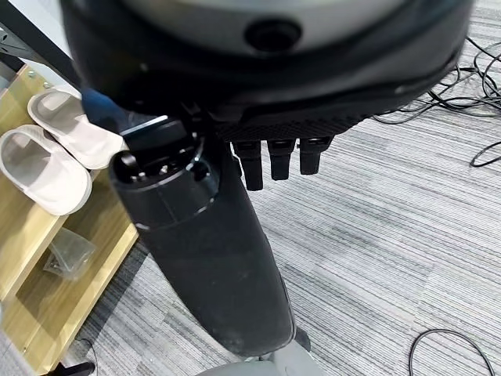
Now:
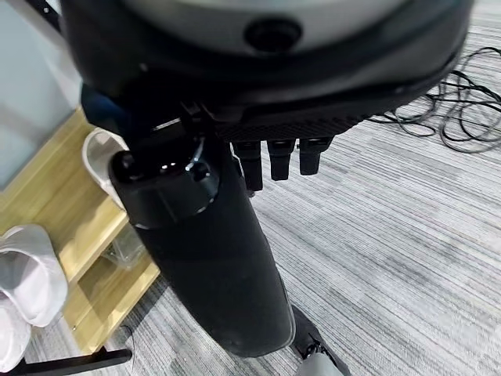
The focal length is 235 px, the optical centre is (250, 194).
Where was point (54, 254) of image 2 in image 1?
out of view
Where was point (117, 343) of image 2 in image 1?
[76, 358]
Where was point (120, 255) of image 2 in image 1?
[65, 266]
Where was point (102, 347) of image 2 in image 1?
[59, 364]
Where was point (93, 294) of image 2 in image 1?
[40, 311]
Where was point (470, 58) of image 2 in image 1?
hidden
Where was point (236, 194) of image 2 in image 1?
on the gripper
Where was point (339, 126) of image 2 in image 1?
on the gripper
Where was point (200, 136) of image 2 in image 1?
on the gripper
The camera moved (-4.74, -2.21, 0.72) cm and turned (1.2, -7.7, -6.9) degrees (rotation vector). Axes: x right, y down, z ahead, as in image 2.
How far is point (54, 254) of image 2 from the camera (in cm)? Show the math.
In image 1: out of view, so can't triangulate
Depth ≈ 40.6 cm
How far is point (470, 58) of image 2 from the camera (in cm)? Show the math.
In image 1: hidden, so can't triangulate
Depth ≈ 65.4 cm
